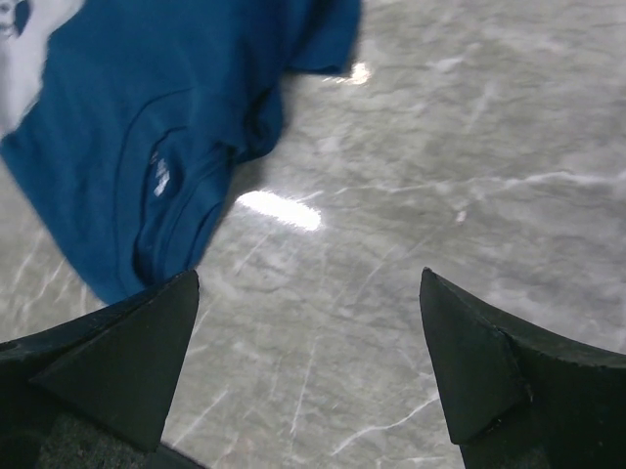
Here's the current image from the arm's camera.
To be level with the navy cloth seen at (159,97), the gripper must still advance 0.140 m.
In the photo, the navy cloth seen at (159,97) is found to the left of the gripper.
